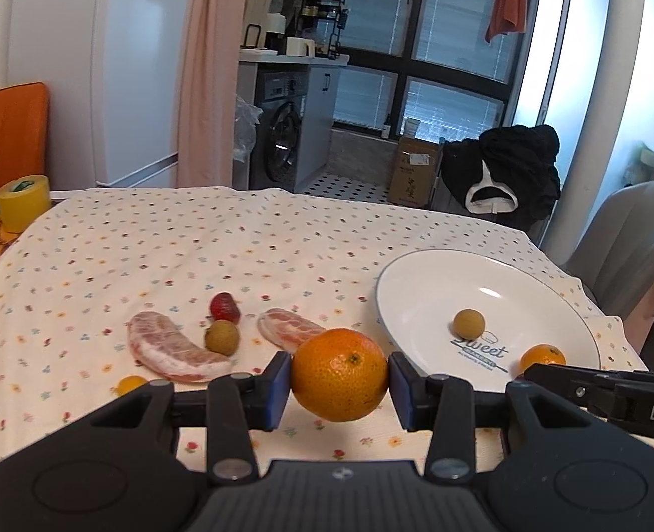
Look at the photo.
Q: Determine the distance from point (x=321, y=46) to the flowered cloth at (x=255, y=238).
A: around 241.8 cm
Q: Please compute the straight-line distance between point (x=183, y=110) and point (x=385, y=523).
A: around 123.7 cm
Q: What's the depth to point (x=401, y=165)?
A: around 244.1 cm
Q: Which of these is closer to the viewer: the flowered cloth at (x=255, y=238) or point (x=183, y=110)?
A: the flowered cloth at (x=255, y=238)
Q: Tell me the distance from the camera to point (x=385, y=523).
A: around 4.6 cm
